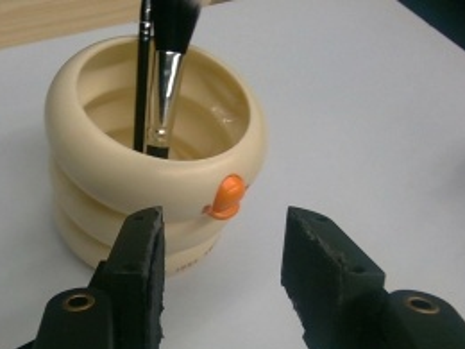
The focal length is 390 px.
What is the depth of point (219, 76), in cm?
19.7
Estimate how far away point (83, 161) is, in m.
0.152
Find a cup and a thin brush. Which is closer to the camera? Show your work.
Cup: pixel (111, 181), depth: about 15.2 cm
Thin brush: pixel (170, 52), depth: about 17.8 cm
Depths: 15.2 < 17.8
Answer: cup
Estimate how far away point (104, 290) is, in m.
0.074
